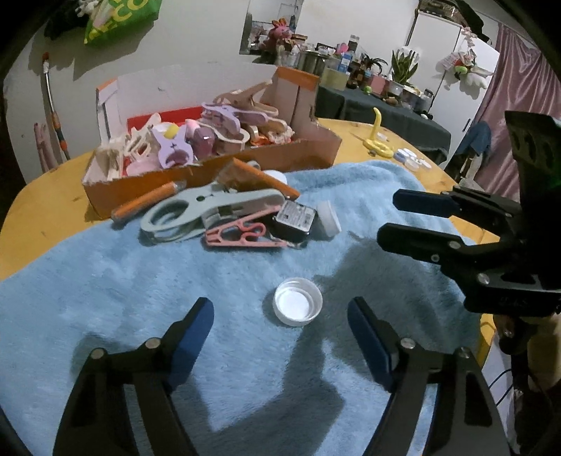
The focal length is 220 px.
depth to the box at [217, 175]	15.5 cm
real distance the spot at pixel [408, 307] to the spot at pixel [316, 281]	8.8 cm
